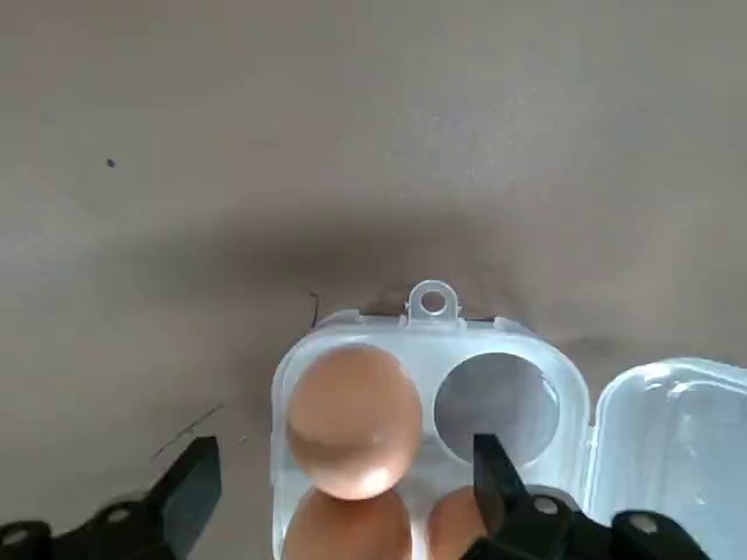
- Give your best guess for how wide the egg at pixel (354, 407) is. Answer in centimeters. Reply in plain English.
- The estimated width of the egg at pixel (354, 407) is 4 cm.
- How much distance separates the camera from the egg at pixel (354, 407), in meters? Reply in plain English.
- The egg at pixel (354, 407) lies at roughly 0.13 m from the camera.
